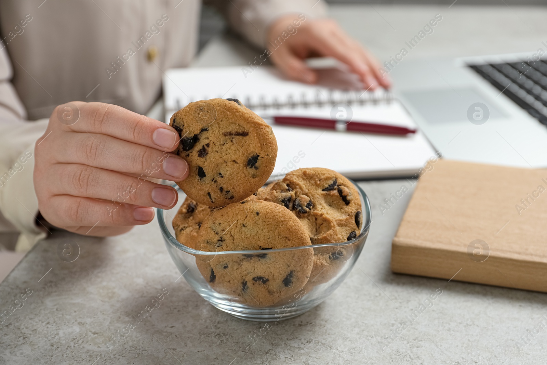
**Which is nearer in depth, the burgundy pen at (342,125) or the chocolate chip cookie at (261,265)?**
chocolate chip cookie

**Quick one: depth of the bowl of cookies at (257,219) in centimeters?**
32

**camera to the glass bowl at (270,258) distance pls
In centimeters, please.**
31

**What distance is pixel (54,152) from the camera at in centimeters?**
38

